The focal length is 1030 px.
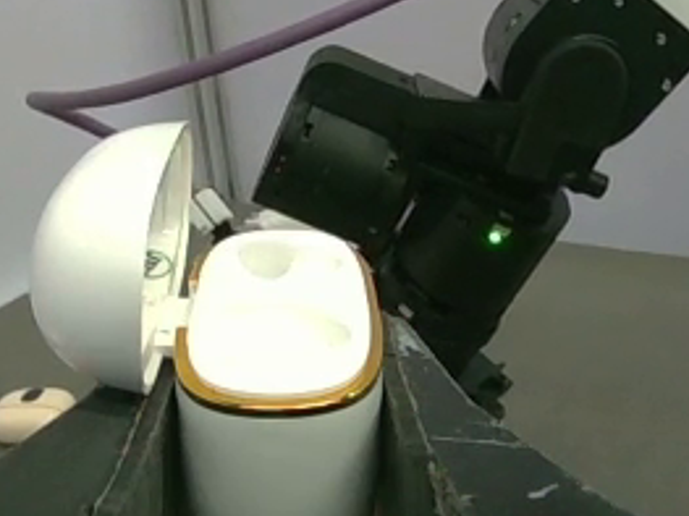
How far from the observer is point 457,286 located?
0.42 metres

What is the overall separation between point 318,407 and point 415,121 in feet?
0.98

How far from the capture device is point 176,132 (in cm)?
12.7

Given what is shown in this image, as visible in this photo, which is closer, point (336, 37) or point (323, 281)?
point (323, 281)

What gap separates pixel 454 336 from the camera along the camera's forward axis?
1.432 feet

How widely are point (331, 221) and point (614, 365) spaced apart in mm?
327

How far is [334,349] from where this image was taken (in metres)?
0.11

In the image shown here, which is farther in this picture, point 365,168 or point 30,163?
point 30,163

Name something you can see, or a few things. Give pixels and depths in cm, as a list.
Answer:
- open white charging case [276,420]: 10.6 cm

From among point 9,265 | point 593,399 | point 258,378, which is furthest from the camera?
point 9,265

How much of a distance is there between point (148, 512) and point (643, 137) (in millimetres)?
810

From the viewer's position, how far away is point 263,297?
4.78 inches

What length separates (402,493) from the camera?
100 mm

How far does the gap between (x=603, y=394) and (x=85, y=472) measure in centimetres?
58.2

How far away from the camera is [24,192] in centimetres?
89.4

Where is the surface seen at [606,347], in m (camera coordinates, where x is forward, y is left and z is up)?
(0.691, -0.172, -0.058)

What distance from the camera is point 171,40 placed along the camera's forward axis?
3.389 feet

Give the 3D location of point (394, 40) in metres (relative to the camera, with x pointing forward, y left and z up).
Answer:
(0.930, -0.044, 0.198)
